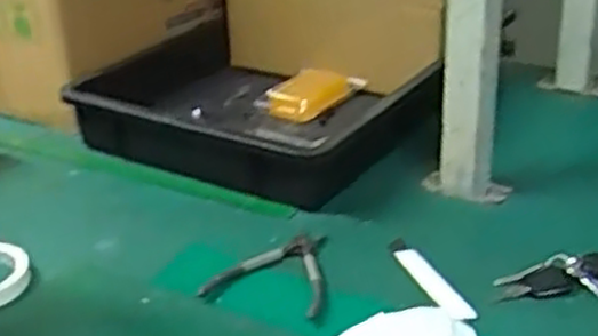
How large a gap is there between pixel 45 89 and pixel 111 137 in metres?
0.17

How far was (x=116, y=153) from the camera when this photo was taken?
3.319 ft

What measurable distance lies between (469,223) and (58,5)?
554mm

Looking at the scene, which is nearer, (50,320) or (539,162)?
(50,320)

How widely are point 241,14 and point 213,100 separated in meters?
0.14

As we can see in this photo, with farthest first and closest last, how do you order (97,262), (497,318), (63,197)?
(63,197)
(97,262)
(497,318)

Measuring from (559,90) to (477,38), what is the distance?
0.34m

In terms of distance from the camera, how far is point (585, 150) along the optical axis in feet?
3.25

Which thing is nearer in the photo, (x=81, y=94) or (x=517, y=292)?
(x=517, y=292)

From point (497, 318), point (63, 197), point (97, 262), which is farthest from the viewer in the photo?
point (63, 197)

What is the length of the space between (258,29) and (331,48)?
108mm

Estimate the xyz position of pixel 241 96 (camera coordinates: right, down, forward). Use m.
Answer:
(-0.078, -0.098, 1.183)

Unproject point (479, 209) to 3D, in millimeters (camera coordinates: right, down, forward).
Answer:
(186, 43, 896)

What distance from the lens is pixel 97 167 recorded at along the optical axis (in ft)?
3.27

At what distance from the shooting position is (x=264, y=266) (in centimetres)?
79.4

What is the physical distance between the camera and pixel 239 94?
1.19m

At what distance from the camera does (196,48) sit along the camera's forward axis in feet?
3.99

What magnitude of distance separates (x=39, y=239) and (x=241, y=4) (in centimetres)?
49.5

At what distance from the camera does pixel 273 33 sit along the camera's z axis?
120.2 cm

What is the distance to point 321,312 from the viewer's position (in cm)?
73.7

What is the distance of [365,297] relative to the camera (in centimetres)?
76.0

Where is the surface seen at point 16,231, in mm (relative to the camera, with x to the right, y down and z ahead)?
(-288, 65, 875)

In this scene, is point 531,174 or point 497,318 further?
point 531,174
